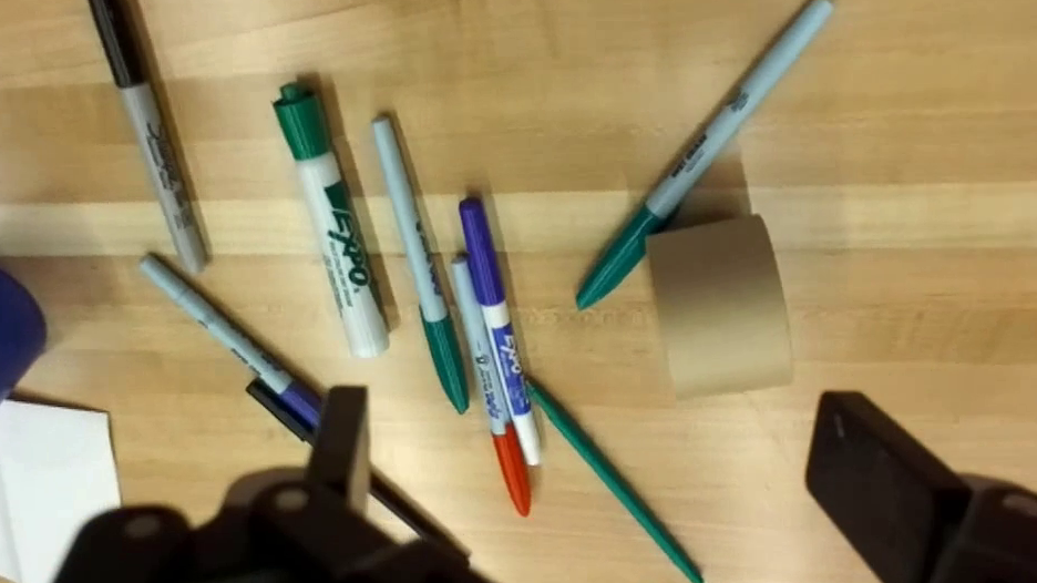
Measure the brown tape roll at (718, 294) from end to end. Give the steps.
Actual span ≈ 6.1 cm
Edge pixels: (705, 225), (737, 392)
Span in the image = sqrt((737 - 705)^2 + (392 - 225)^2) = 170 px
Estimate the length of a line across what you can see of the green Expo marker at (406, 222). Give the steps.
Actual span ≈ 14.0 cm
Edge pixels: (375, 118), (463, 412)
Span in the image = sqrt((463 - 375)^2 + (412 - 118)^2) = 307 px
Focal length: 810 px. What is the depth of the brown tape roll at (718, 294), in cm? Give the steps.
Distance from the camera = focal length * actual span / span in the image = 810 * 6.1 / 170 = 29.1 cm
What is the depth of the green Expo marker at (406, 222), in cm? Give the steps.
Distance from the camera = focal length * actual span / span in the image = 810 * 14.0 / 307 = 36.9 cm
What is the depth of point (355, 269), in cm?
34.7
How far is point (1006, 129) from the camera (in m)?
0.290
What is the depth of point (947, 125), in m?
0.293
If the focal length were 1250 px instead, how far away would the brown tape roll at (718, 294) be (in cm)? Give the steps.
Distance from the camera = focal length * actual span / span in the image = 1250 * 6.1 / 170 = 44.9 cm
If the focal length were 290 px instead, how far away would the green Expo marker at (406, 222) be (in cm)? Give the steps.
Distance from the camera = focal length * actual span / span in the image = 290 * 14.0 / 307 = 13.2 cm
